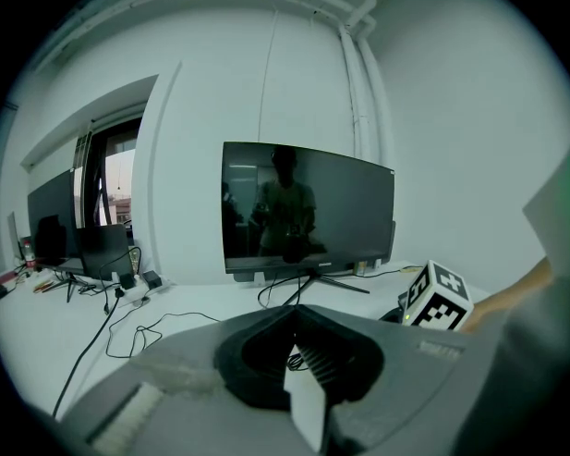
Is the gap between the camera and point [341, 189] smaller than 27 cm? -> nope
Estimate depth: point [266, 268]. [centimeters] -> Its depth is about 39.3 cm.
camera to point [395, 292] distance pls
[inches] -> Roughly 15.8 in from the viewpoint.
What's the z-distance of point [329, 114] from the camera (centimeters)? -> It's about 59.8 cm away.
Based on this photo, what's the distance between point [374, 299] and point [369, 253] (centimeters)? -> 16.4 cm or so.
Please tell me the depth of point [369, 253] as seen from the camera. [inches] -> I'd say 18.3 in.
